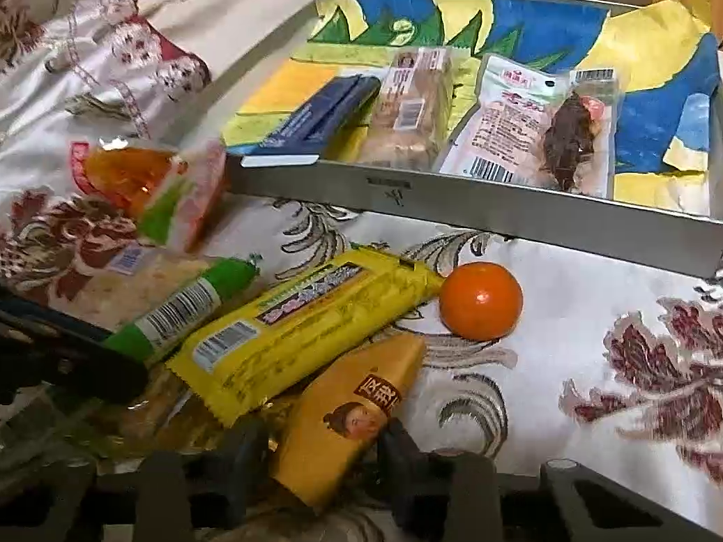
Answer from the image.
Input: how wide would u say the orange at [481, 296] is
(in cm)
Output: 3.3 cm.
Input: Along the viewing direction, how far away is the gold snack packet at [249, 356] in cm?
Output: 18.7 cm.
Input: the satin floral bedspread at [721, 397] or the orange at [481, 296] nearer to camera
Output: The satin floral bedspread.
